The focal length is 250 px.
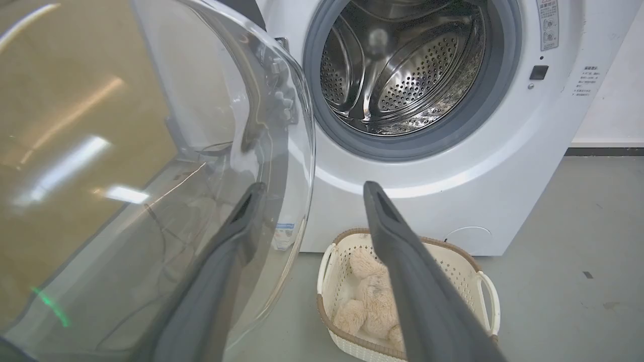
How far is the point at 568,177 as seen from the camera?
0.87 metres

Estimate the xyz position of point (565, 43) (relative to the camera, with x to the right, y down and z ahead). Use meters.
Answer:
(0.356, -0.191, 0.335)

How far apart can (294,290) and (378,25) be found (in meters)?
0.73

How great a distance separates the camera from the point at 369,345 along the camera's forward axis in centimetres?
36.9

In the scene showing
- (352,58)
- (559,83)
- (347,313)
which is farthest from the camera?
(352,58)

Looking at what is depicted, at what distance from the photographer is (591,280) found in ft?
1.85

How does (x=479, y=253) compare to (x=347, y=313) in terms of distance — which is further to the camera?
(x=479, y=253)

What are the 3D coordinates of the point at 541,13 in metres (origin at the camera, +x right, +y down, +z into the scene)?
(0.306, -0.224, 0.320)

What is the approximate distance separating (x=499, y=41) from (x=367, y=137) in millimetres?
249

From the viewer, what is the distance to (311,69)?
1.282ft

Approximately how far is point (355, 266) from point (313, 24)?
0.48m

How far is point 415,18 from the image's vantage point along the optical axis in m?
0.64

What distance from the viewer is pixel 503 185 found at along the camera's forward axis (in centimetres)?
47.5

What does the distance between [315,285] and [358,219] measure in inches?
8.14

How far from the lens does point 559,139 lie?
1.338 ft

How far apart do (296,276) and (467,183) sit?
45.8cm

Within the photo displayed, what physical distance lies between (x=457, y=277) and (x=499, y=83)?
370mm

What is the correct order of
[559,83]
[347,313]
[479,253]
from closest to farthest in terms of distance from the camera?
[559,83]
[347,313]
[479,253]

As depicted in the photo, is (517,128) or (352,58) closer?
(517,128)

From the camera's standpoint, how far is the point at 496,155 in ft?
1.48

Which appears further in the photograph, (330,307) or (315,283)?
(315,283)

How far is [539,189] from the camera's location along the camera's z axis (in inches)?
18.70

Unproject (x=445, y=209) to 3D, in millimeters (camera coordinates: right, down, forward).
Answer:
(267, 76, 525)
